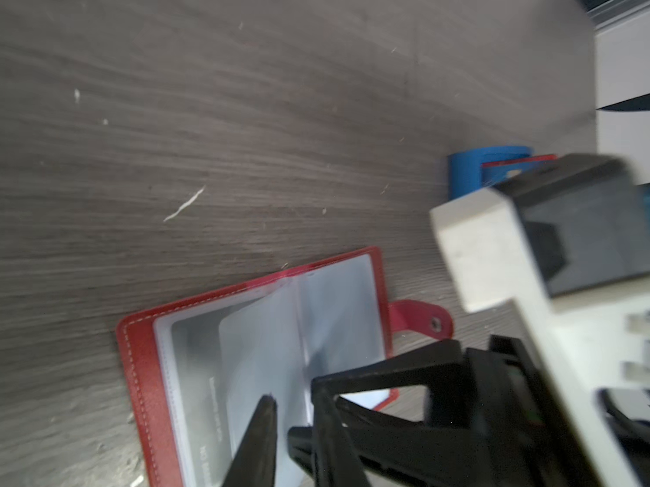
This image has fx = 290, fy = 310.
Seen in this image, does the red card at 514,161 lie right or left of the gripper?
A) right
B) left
A

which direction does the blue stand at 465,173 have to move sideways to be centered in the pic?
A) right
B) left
B

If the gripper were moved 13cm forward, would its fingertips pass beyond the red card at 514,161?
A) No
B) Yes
A

